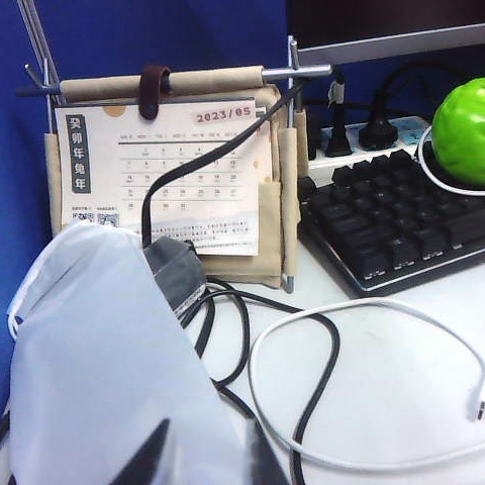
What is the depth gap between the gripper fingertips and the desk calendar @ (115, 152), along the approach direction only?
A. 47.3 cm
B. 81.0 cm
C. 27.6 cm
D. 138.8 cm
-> C. 27.6 cm
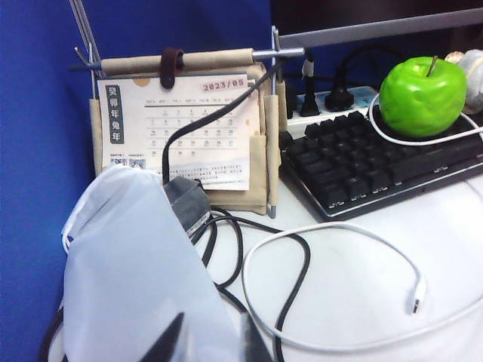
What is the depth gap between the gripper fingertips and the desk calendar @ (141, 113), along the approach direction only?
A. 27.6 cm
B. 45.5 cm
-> A. 27.6 cm
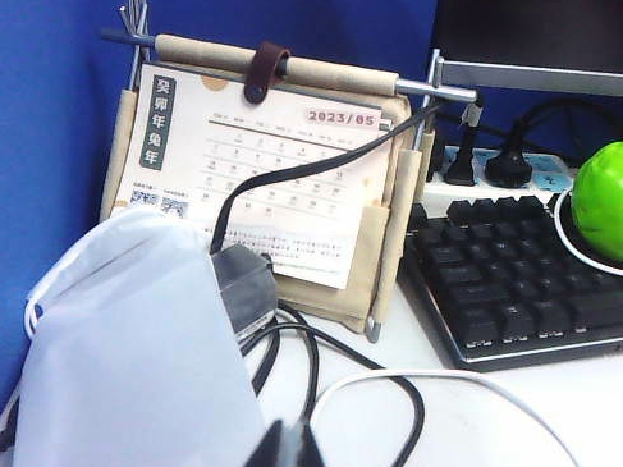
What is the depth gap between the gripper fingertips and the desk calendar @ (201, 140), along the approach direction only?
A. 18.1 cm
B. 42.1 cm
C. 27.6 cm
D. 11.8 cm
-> C. 27.6 cm
